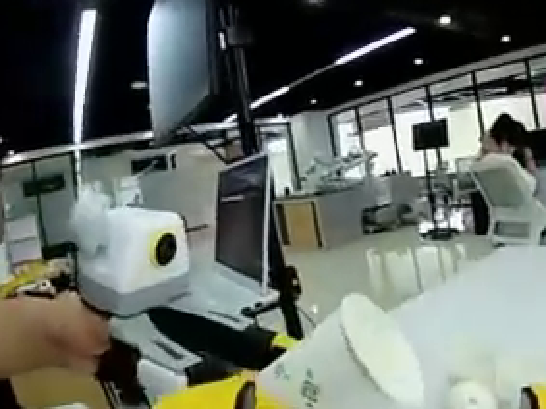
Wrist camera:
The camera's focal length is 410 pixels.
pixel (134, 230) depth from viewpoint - 0.26 meters
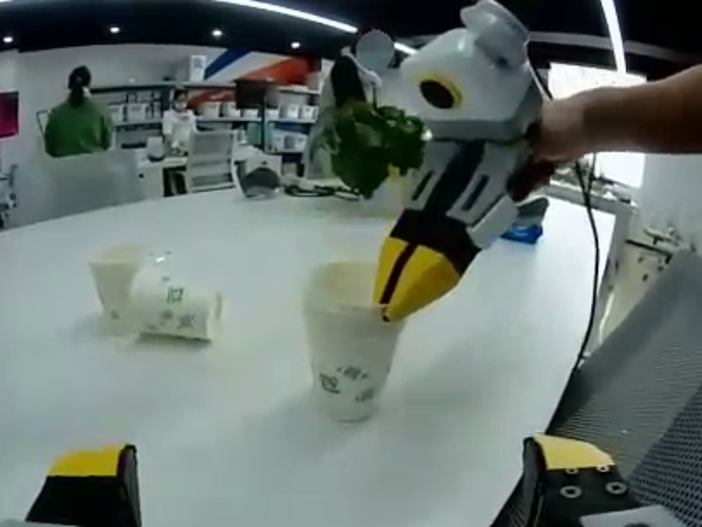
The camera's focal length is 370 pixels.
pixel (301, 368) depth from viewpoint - 0.32 meters
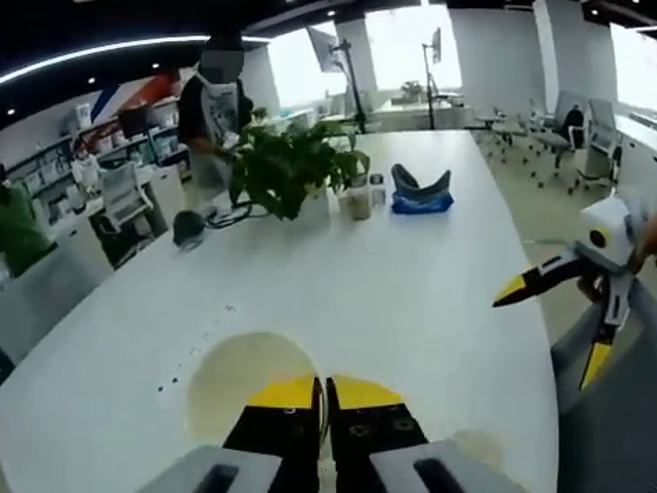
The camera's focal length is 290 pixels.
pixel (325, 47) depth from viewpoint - 1.79 meters
